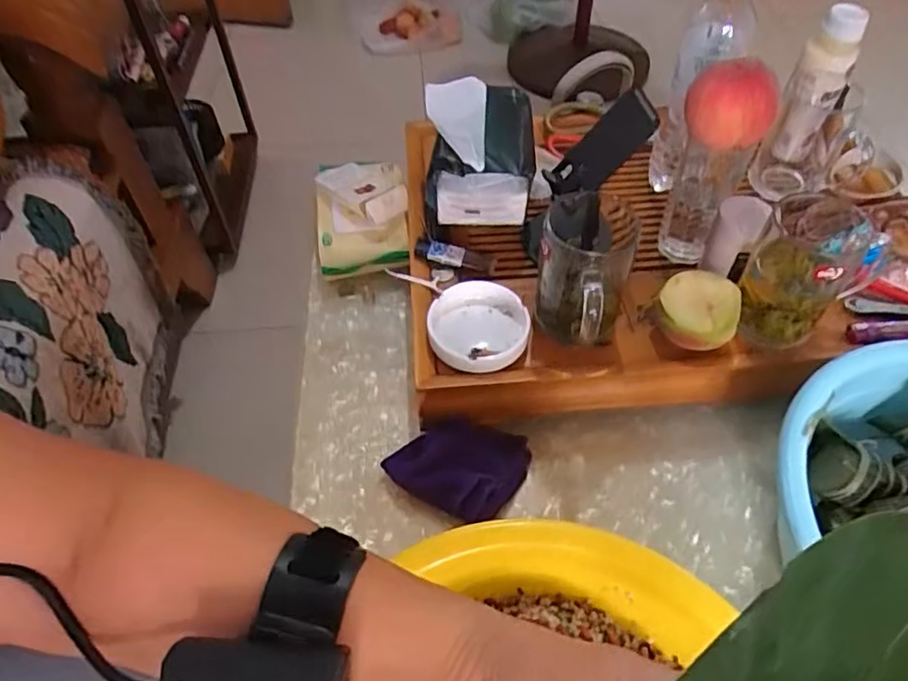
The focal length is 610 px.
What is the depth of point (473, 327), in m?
0.53
